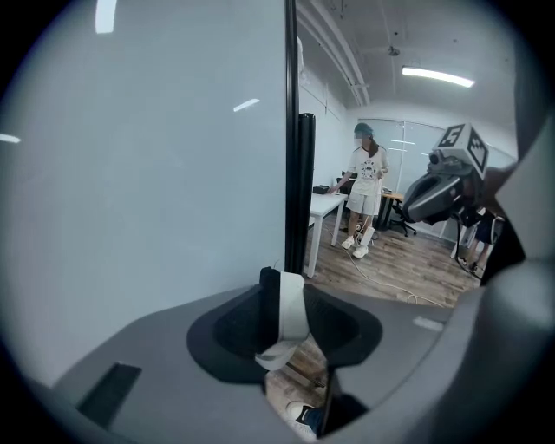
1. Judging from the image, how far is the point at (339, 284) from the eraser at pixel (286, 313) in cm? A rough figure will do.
145 centimeters
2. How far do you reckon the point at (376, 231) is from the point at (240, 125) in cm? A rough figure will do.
296 centimeters
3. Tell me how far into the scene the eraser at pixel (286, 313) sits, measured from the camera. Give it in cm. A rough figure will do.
9 centimeters
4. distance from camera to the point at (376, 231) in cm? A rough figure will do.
226 centimeters
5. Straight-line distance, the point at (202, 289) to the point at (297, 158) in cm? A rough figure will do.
16 centimeters
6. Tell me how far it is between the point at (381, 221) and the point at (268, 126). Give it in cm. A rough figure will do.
340 centimeters
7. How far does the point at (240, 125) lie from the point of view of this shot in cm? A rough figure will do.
8 centimeters
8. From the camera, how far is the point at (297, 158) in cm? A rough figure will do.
14 centimeters
